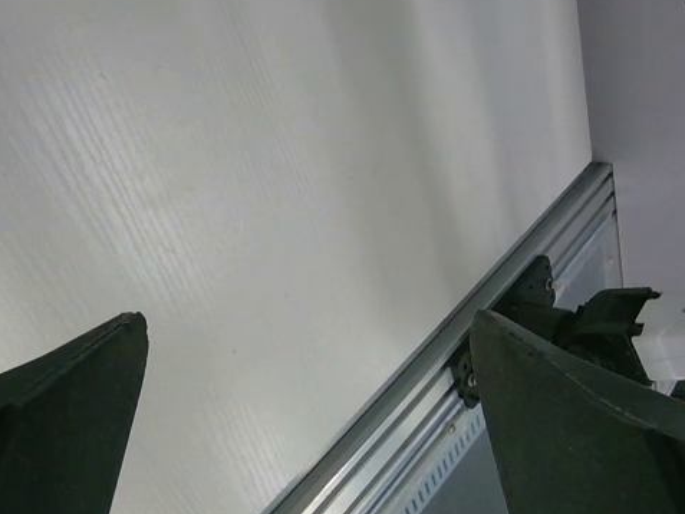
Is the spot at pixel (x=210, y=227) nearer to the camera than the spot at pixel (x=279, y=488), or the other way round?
The spot at pixel (x=210, y=227)
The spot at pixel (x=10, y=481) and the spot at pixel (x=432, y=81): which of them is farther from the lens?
The spot at pixel (x=432, y=81)
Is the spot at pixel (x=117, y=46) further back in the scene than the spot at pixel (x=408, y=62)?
No
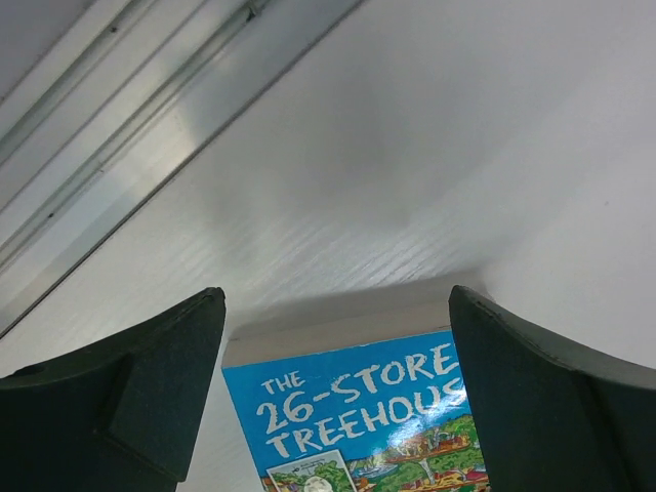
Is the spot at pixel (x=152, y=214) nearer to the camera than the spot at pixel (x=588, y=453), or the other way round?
The spot at pixel (x=588, y=453)
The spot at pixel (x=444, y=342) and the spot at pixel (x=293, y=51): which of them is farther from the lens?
The spot at pixel (x=444, y=342)
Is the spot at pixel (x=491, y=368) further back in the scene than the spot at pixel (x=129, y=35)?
No
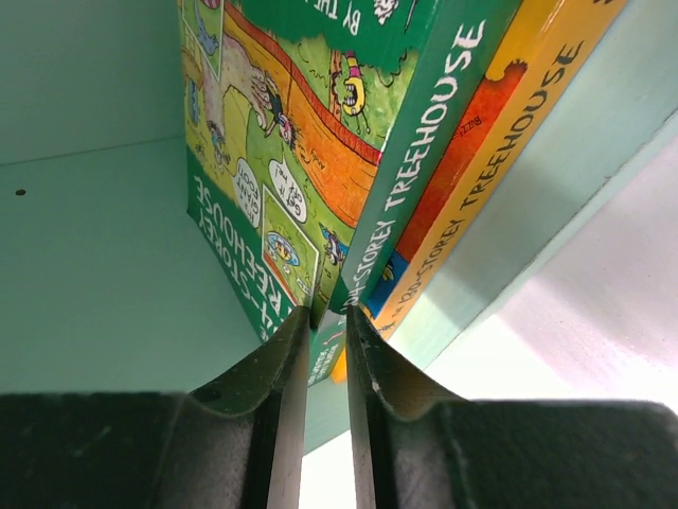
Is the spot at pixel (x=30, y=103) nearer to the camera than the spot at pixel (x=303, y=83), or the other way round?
The spot at pixel (x=303, y=83)
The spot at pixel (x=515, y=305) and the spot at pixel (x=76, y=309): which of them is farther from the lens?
The spot at pixel (x=76, y=309)
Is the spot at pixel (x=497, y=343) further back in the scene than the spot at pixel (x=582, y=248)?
Yes
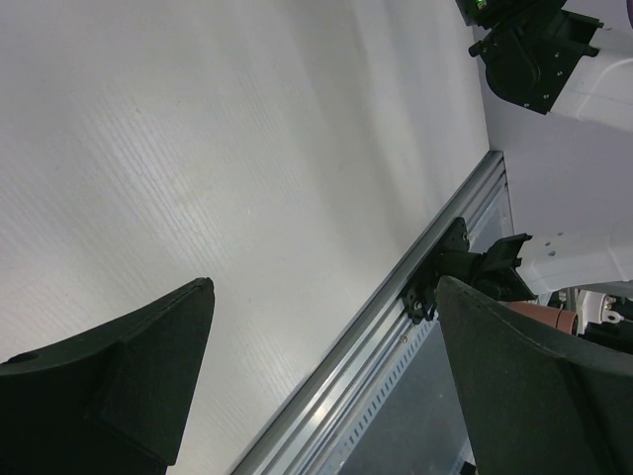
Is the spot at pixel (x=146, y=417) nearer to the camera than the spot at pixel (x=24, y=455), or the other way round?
The spot at pixel (x=24, y=455)
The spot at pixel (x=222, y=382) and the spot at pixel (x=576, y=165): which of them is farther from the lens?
The spot at pixel (x=576, y=165)
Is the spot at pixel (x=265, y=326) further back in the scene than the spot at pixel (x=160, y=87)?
Yes
